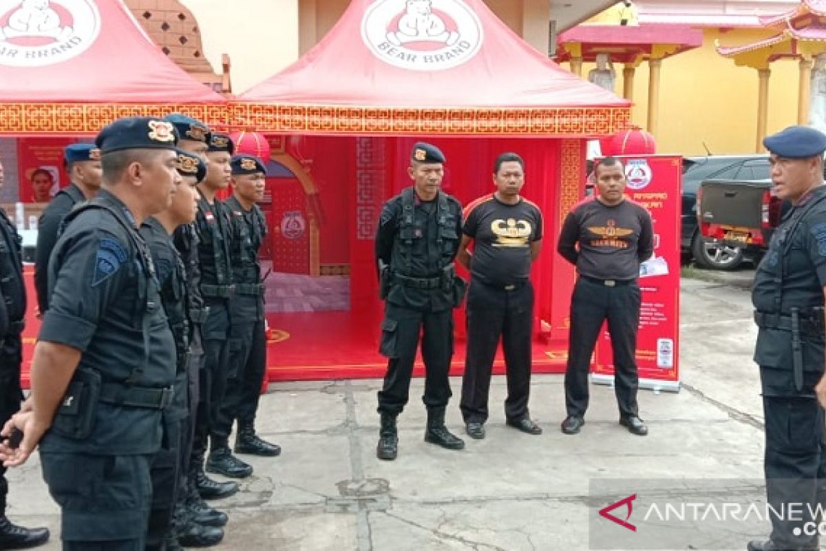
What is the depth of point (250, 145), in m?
5.65
